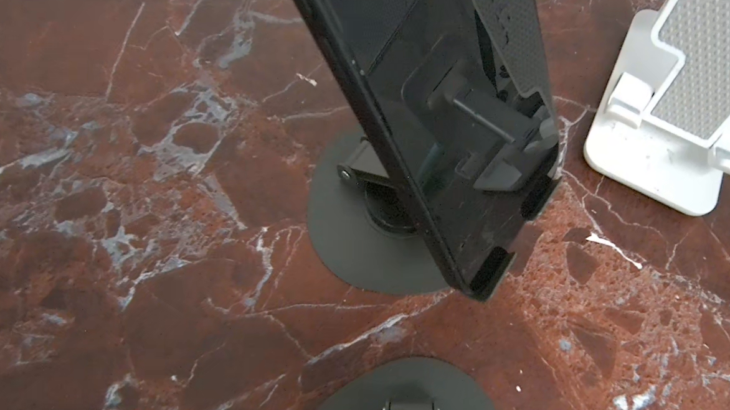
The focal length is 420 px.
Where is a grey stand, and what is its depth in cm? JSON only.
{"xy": [379, 258], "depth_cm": 18.1}
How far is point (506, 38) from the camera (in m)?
0.123
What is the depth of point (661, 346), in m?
0.179
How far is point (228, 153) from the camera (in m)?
0.194
